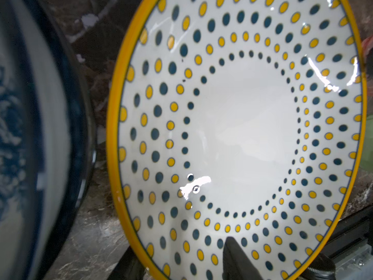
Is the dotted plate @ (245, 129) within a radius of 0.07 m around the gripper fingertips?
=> No.
